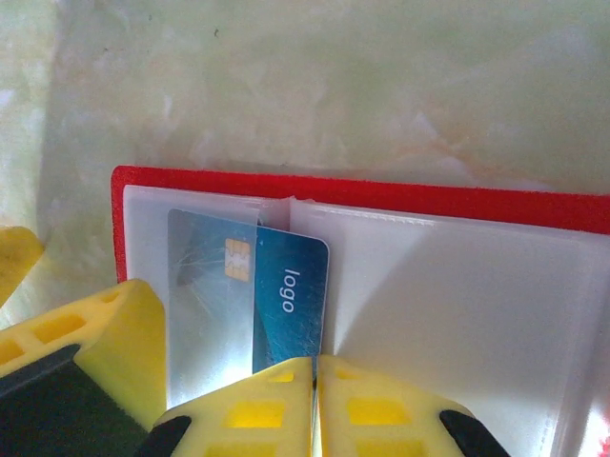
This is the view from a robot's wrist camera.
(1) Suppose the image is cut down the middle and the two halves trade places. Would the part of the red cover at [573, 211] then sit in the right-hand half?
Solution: no
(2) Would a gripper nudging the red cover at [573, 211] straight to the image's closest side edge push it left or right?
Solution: right
